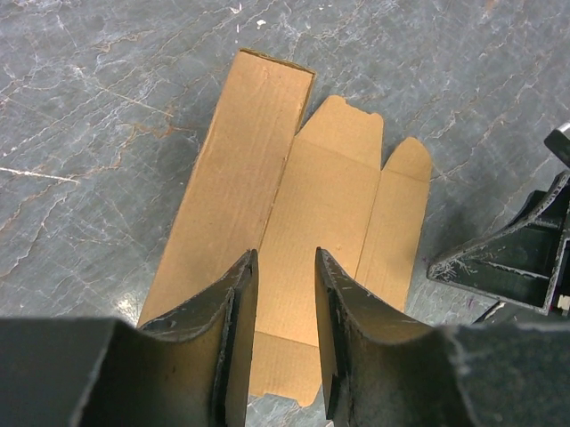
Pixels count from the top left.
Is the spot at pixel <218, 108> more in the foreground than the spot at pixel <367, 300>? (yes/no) no
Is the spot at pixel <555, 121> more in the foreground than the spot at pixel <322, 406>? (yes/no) no
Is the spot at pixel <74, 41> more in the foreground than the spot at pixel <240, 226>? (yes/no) no
